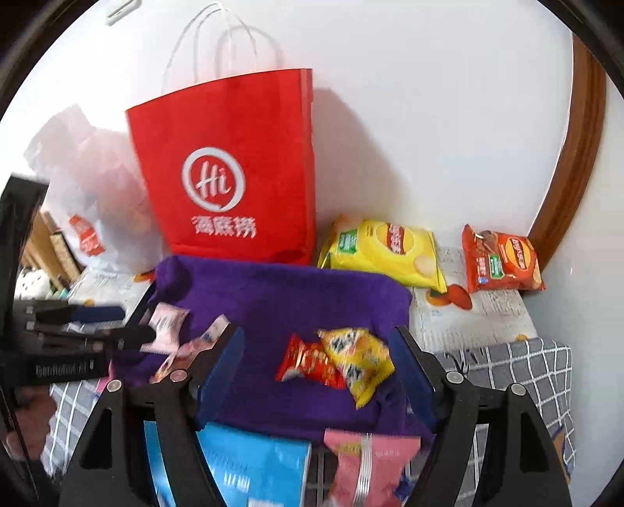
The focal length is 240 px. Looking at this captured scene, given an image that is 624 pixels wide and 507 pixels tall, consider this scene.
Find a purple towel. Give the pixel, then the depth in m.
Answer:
(281,296), 0.315 m

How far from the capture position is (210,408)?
66 mm

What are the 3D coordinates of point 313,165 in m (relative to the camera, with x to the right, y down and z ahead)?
(-0.004, -0.128, 0.294)

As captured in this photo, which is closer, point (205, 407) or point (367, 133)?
point (205, 407)

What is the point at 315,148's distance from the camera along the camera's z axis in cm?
31.9

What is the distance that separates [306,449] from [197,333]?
20.0cm

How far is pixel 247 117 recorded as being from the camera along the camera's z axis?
0.193 meters

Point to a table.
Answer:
(519, 363)

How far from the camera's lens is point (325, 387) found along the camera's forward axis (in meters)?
0.224

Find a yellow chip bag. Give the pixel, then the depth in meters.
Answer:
(382, 254), 0.326 meters

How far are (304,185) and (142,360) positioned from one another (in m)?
0.290

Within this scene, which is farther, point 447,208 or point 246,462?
point 447,208

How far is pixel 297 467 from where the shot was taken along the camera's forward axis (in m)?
0.129

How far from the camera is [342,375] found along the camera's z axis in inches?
8.74

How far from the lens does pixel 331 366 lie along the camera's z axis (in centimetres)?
22.5

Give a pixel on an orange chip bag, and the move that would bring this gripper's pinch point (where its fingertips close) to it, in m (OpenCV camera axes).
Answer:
[501, 259], offset (0.314, -0.045, 0.191)

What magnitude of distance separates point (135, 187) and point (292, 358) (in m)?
0.351

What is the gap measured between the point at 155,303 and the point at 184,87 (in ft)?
1.034

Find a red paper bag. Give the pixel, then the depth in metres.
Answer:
[230, 172], 0.239 metres

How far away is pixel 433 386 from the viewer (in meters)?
0.067

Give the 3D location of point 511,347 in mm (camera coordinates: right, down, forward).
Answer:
(272, 115, 237)

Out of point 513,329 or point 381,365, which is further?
point 513,329
